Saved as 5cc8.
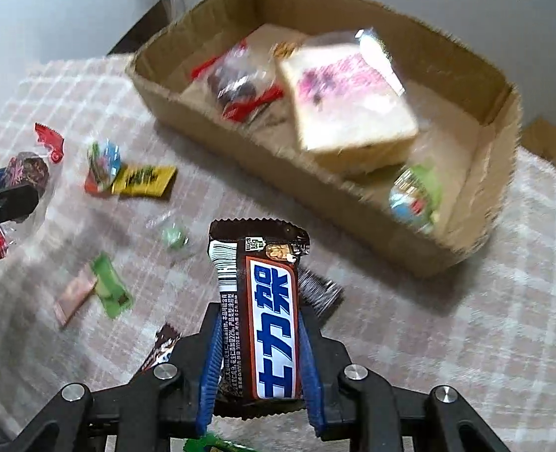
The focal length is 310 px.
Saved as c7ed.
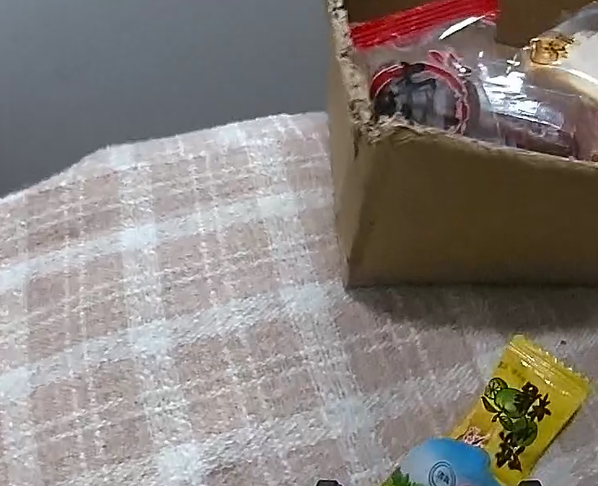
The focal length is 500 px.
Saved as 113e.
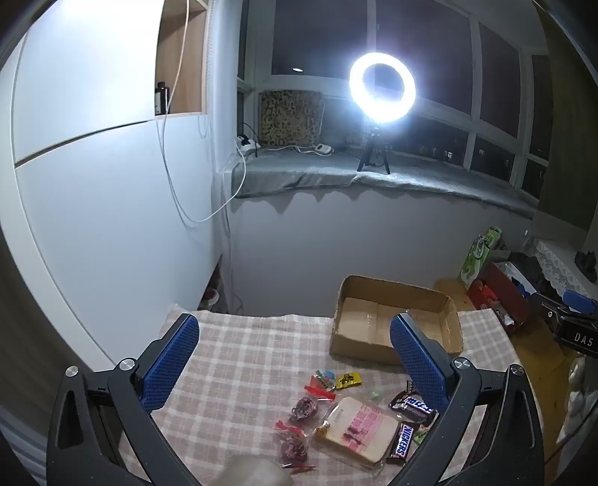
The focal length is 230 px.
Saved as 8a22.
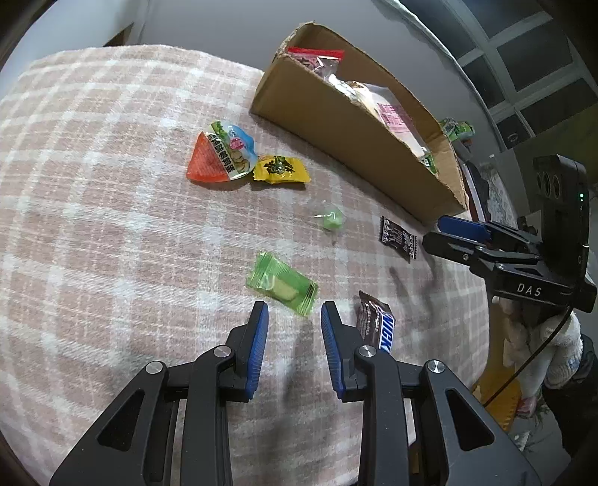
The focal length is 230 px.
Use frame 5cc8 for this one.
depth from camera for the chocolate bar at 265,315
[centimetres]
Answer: 10.3cm
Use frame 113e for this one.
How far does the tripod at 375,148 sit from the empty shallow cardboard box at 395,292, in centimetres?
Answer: 59.9cm
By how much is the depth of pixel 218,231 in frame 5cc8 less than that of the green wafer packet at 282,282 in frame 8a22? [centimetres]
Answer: 2.1cm
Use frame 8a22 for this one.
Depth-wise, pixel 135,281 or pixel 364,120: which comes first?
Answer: pixel 135,281
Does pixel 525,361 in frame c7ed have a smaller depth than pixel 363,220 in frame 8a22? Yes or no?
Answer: yes
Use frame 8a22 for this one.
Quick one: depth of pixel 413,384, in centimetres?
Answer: 6.2cm
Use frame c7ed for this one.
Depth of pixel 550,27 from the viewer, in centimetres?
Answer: 23.3cm
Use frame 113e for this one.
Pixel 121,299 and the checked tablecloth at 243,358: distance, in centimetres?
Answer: 23.6cm
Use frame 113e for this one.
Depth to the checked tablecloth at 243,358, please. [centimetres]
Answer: 36.9cm
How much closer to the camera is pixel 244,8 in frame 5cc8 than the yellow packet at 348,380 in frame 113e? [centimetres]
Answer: 9.0cm
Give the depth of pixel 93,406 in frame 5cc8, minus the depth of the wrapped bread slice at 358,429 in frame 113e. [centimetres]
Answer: -17.5cm
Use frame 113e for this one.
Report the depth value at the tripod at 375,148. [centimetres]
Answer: 80.3cm
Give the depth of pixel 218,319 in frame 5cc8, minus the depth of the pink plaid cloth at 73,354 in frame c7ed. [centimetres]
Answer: -3.5cm
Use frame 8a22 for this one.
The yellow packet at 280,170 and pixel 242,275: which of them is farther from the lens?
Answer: the yellow packet at 280,170
